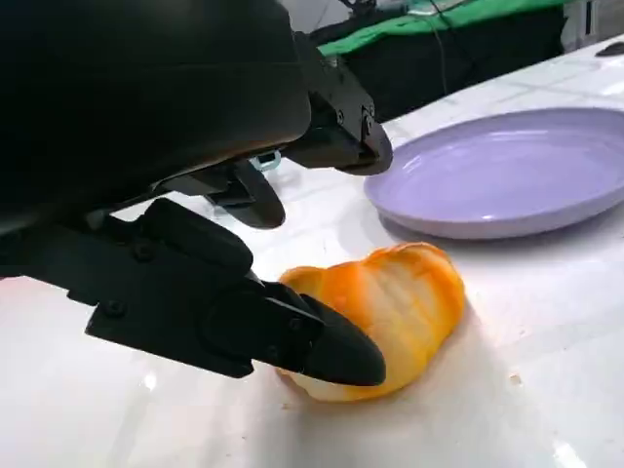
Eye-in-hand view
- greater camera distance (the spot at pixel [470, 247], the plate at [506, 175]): the plate at [506, 175]
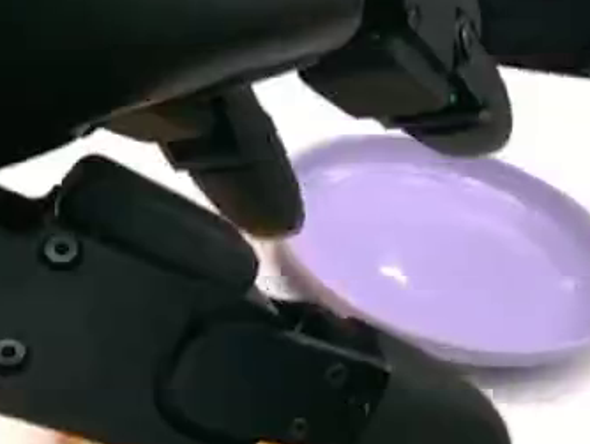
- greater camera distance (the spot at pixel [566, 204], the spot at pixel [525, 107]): the spot at pixel [525, 107]
